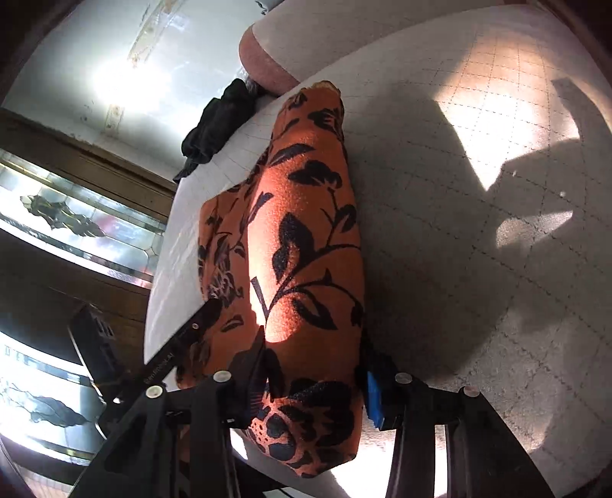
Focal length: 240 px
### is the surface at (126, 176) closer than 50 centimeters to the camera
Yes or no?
no

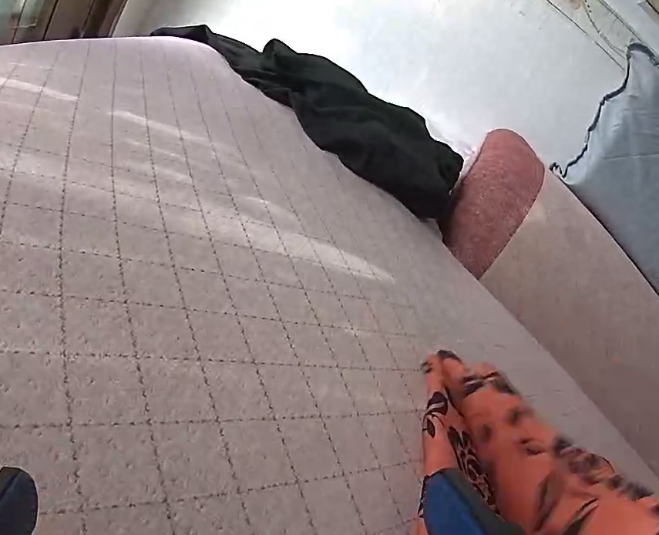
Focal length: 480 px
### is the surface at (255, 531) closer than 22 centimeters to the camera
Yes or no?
yes

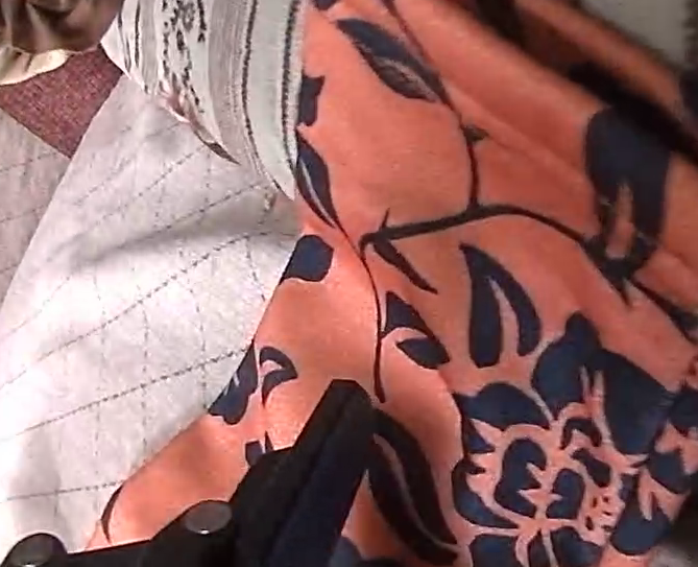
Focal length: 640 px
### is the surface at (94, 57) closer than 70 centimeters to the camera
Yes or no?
yes

